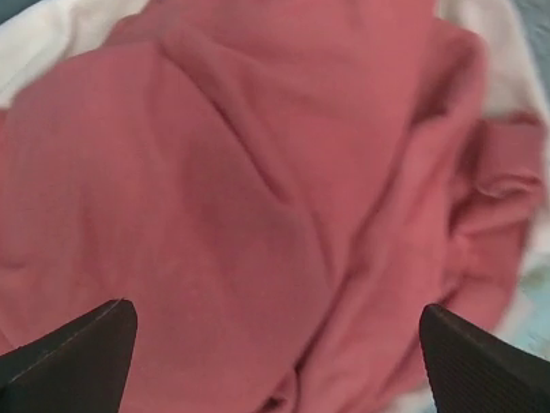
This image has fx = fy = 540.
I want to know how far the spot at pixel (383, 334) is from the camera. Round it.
20 cm.
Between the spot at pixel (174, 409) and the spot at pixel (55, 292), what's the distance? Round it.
6 cm.
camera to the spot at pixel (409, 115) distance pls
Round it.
20 cm.
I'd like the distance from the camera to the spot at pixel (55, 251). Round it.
19 cm.
